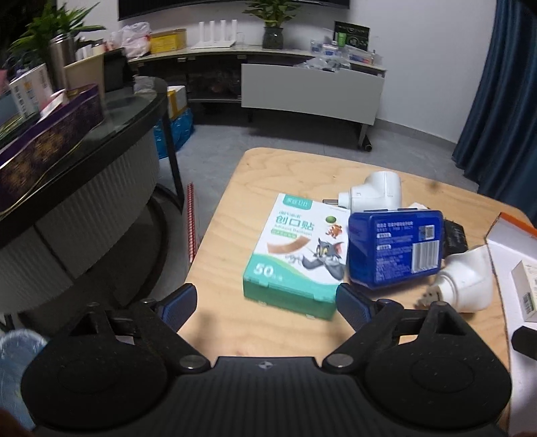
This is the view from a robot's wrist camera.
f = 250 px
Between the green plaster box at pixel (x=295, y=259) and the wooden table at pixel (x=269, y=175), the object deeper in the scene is the wooden table.
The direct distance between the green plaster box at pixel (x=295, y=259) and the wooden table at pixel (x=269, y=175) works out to 15.7 cm.
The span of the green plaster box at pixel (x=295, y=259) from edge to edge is 6.7 cm.
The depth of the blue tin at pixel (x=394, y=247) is 17.1 cm.
